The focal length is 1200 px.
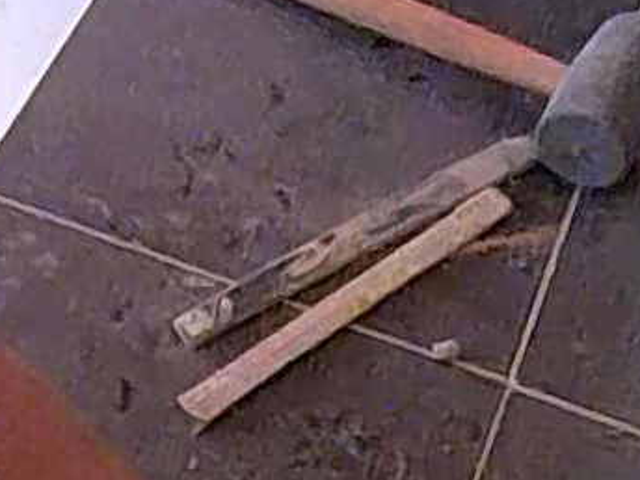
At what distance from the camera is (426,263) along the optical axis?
0.611m

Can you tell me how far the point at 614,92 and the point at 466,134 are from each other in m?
0.080

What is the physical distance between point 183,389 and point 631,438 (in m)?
0.214

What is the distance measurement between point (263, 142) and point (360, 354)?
13.7 centimetres

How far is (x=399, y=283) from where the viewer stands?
60.5 centimetres

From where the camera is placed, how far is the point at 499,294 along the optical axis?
604 mm

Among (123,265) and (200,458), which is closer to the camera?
(200,458)

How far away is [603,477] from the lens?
1.841ft

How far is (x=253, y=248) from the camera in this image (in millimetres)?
610

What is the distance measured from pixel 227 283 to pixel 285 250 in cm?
3.4

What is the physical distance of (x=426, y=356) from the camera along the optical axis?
0.587 m

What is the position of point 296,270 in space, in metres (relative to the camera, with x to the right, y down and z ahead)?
(-0.012, 0.015, 0.601)

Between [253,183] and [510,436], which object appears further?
[253,183]

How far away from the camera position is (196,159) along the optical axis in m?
0.652

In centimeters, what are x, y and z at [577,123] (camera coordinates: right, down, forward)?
(13.5, -6.1, 63.9)

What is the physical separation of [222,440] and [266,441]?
21 millimetres

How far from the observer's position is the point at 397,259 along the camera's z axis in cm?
60.9

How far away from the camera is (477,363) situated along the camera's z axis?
0.586 meters

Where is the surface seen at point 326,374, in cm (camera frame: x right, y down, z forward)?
(0.3, 6.5, 57.8)

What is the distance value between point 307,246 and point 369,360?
0.066 m
